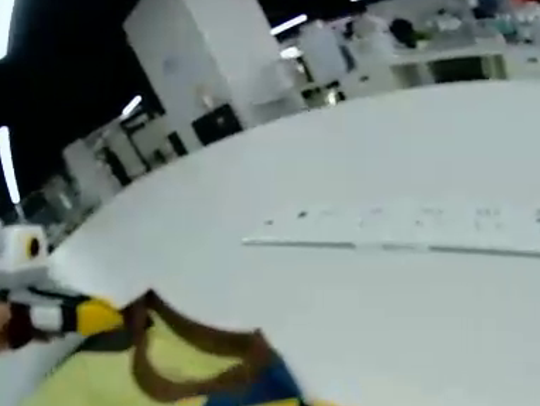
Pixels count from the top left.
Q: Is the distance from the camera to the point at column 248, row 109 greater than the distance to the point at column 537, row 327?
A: yes
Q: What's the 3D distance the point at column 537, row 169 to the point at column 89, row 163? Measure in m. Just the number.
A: 6.27
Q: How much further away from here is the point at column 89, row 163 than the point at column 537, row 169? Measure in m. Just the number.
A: 4.92
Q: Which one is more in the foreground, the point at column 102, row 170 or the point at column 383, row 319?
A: point at column 383, row 319
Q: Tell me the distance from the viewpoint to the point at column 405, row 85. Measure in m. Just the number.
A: 1.93
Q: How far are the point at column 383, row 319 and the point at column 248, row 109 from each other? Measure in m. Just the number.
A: 2.68
